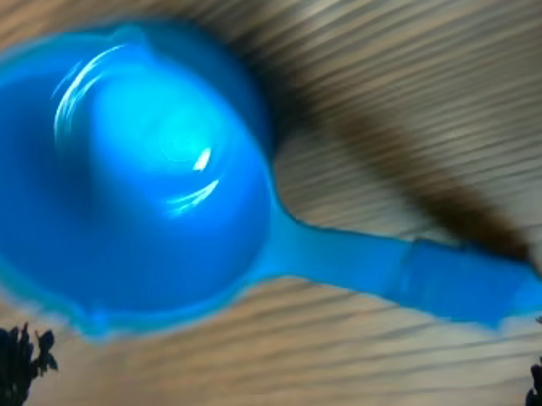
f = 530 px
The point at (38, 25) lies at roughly 191 millimetres from the camera.
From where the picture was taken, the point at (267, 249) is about 148 millimetres away.
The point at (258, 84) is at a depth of 168 millimetres.
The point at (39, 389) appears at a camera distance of 334 millimetres.
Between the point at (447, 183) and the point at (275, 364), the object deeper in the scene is the point at (275, 364).
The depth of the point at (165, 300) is 162 millimetres.
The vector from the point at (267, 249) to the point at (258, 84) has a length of 55 millimetres.
